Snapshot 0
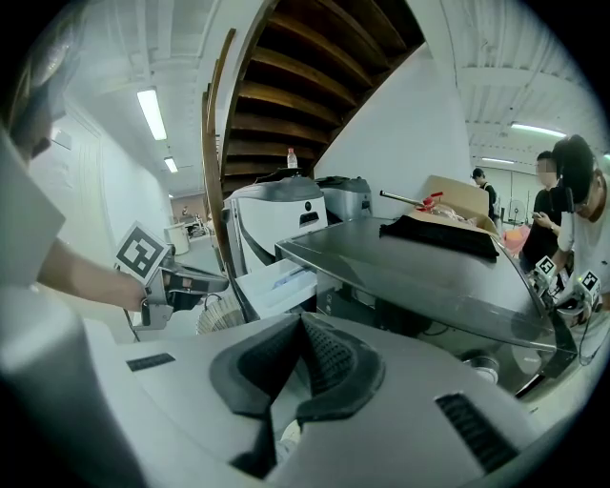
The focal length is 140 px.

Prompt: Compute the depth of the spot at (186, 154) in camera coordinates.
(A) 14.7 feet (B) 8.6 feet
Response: B

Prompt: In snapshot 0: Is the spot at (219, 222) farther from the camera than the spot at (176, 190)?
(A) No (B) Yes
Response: A

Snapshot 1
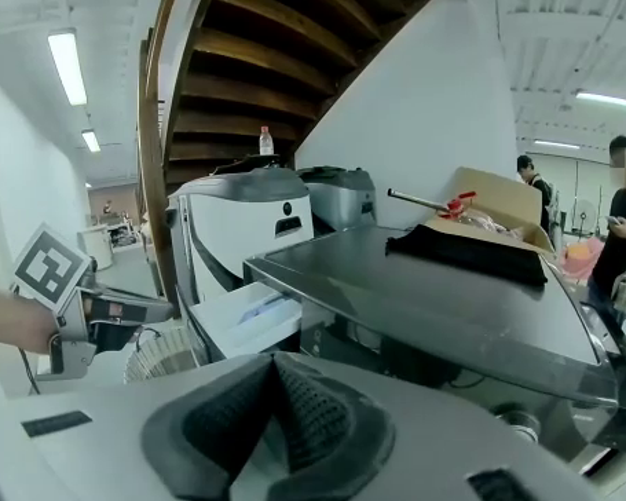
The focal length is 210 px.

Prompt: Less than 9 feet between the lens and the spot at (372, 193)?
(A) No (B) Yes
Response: B

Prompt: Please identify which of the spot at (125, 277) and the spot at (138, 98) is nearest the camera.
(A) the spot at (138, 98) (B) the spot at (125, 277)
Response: A

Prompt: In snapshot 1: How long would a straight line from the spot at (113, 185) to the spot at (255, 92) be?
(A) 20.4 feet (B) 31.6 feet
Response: A

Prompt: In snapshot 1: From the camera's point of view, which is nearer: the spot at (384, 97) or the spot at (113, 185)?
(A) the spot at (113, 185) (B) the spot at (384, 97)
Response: B

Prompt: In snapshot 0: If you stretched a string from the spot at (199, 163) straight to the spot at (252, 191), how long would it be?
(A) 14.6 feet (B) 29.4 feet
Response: A

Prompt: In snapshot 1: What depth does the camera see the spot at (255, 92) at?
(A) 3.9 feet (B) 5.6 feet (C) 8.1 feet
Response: A

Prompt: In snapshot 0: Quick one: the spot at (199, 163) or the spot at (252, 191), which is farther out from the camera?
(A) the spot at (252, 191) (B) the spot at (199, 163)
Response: B

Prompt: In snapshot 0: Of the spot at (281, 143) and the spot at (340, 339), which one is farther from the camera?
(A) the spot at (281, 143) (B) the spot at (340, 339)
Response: A

